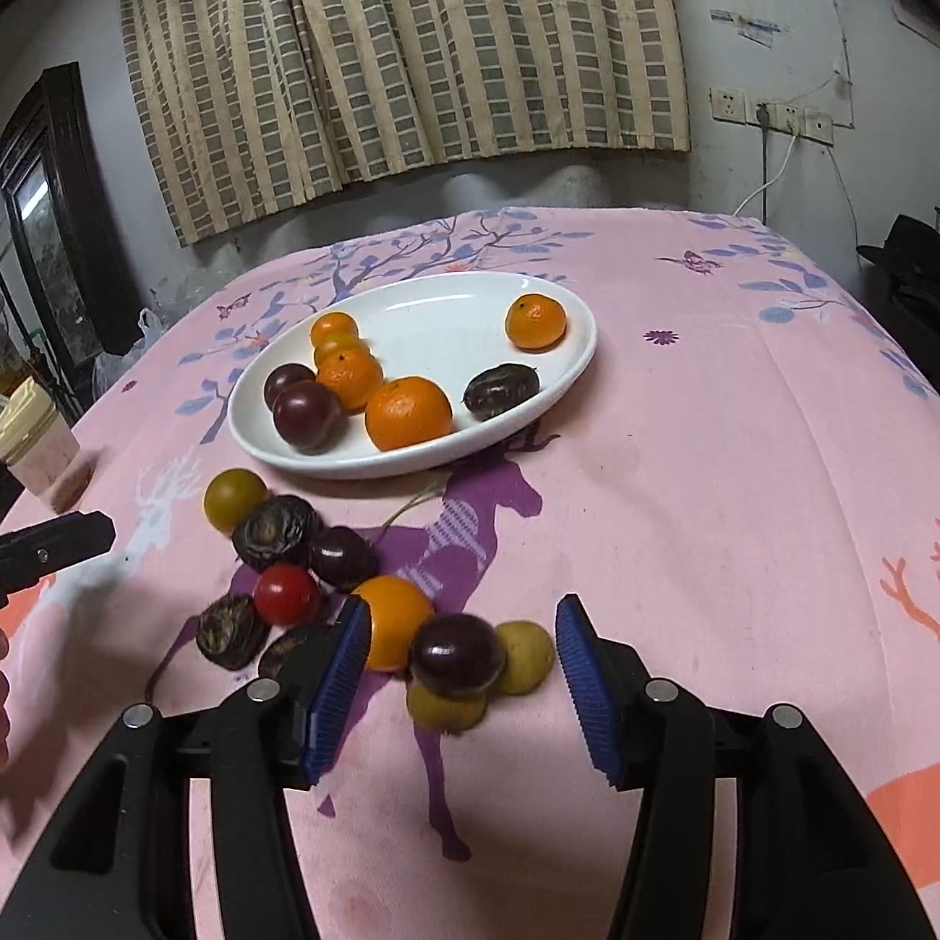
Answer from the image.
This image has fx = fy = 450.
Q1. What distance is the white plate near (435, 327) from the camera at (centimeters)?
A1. 35.3 cm

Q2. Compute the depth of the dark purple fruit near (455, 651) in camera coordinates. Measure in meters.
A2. 0.122 m

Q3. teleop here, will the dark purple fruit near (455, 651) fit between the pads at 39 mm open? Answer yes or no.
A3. yes

